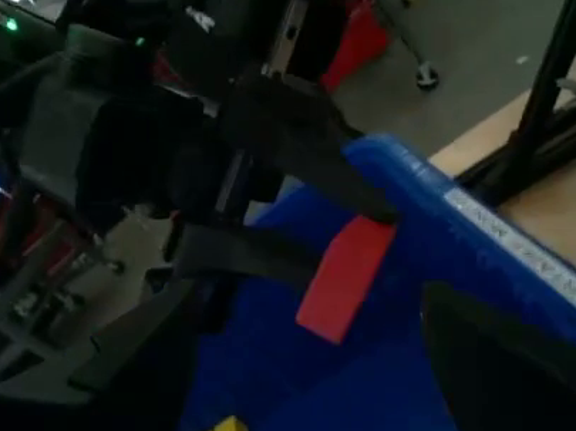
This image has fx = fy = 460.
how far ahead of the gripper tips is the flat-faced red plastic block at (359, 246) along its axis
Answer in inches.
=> Roughly 2.4 in.
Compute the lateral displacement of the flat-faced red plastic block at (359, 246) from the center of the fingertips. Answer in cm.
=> Estimate: 2.1 cm right.
